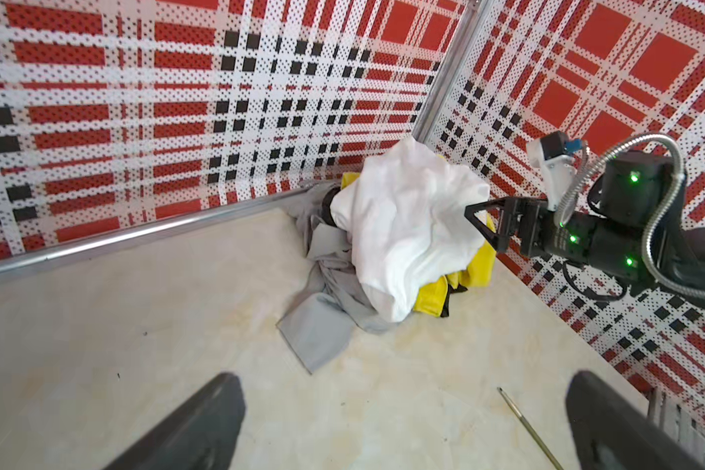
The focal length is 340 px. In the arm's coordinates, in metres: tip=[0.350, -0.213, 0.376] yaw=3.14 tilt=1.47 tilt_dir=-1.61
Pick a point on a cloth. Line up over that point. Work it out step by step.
Cloth: at (320, 326)
Where the gripper would land: below the image
Offset right in the image: about -0.005 m
Offset up in the image: about 0.271 m
Image right, in the arm's axes = (cos(yaw), sin(yaw)) = (cos(3.14), sin(3.14)) = (-1.000, 0.002)
Image up, in the arm's axes = (-sin(yaw), cos(yaw)) = (-0.002, -1.000)
Move = offset right * image right + offset up * image up = -0.005 * (-1.000, 0.002) + 0.271 * (-0.002, -1.000) = (0.004, -0.271) m
Target = tip + move = (0.350, -0.213) + (0.004, -0.271) = (0.354, -0.484) m
Length of the move = sqrt(0.004^2 + (-0.271)^2) = 0.271 m
Lined up before moving (within 0.02 m)? 0.271 >= 0.02, so no
